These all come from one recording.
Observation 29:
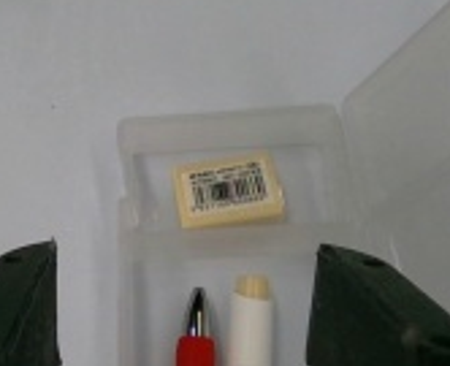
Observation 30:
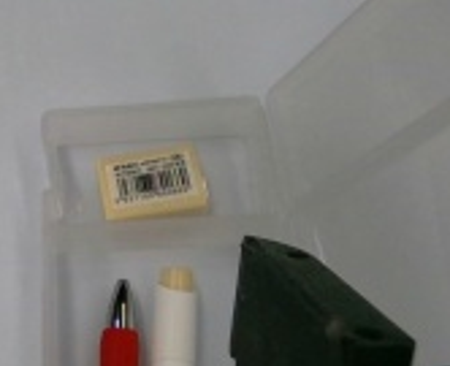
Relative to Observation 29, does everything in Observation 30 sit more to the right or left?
Left.
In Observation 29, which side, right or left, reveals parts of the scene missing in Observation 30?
Left.
